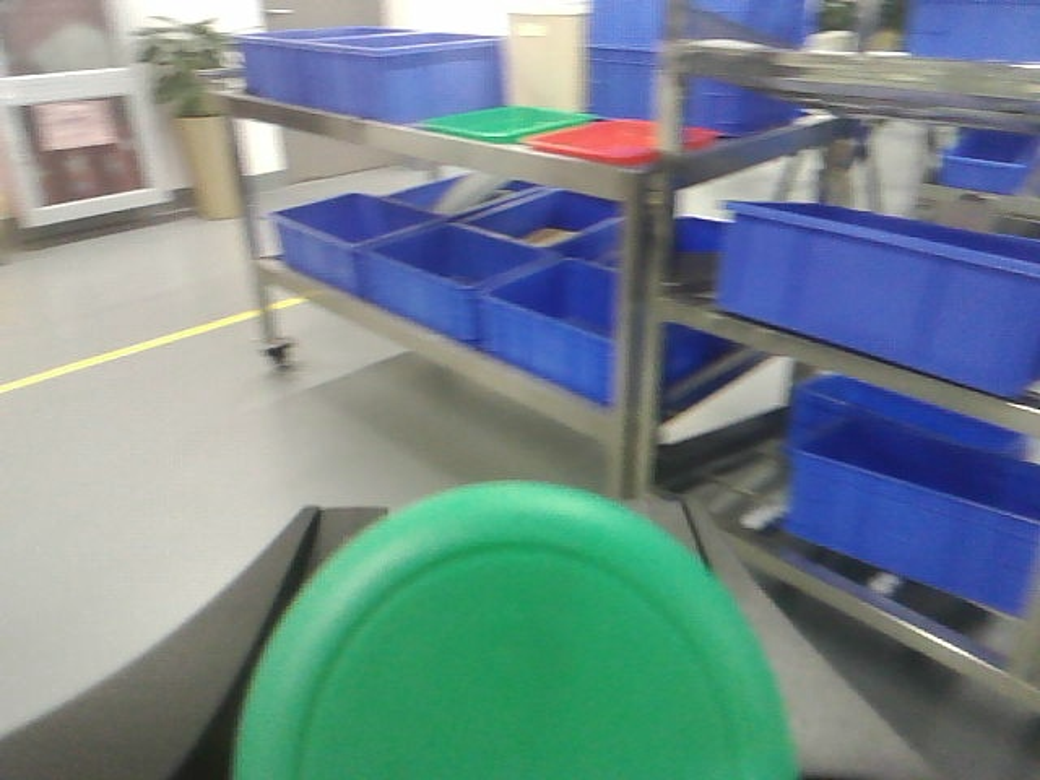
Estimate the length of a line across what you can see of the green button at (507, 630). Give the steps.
Real span ≈ 4.2 cm
Endpoints: (275, 630), (751, 630)
Span in pixels = 751 - 275 = 476 px
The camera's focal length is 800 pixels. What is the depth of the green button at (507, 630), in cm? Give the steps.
Distance = focal length * real span / span in pixels = 800 * 4.2 / 476 = 7.1 cm
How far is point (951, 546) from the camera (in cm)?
126.0
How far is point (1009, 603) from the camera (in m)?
1.219
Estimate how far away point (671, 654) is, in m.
0.069
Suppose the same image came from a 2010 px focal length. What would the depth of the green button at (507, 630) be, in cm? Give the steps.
Distance = focal length * real span / span in pixels = 2010 * 4.2 / 476 = 17.7 cm
